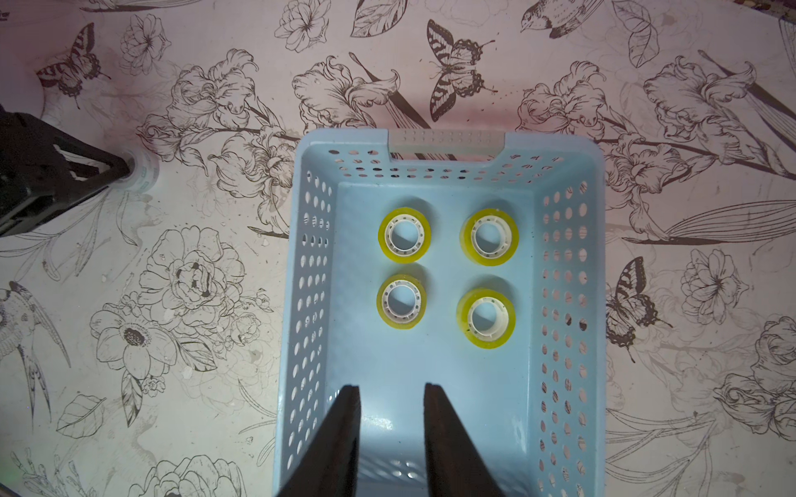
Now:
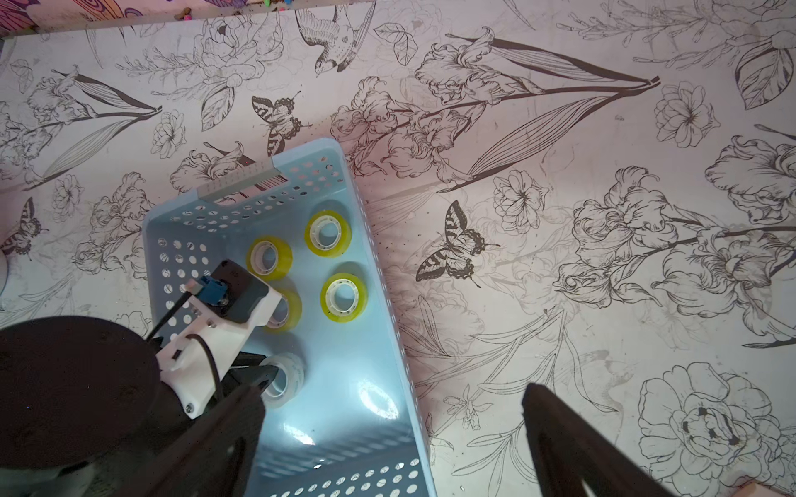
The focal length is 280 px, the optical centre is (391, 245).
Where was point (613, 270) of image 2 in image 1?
[782, 400]
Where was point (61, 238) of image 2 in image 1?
[126, 97]
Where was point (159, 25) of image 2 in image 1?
out of view
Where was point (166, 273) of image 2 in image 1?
[306, 219]
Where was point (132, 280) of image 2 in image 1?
[214, 189]
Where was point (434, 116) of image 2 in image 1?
[650, 146]
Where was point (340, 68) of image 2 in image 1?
[553, 34]
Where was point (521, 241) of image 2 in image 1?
[697, 331]
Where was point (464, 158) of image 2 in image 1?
[668, 213]
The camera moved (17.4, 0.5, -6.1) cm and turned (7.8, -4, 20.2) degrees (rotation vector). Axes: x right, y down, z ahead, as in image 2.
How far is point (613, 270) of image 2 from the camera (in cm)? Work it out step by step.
In image 1: (782, 400)
Lens distortion: small, but non-square pixels can throw off triangulation
Estimated depth ≈ 27.2 cm
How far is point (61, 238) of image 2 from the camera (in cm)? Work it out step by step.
In image 1: (126, 97)
Lens distortion: small, but non-square pixels can throw off triangulation
Estimated depth ≈ 39.1 cm
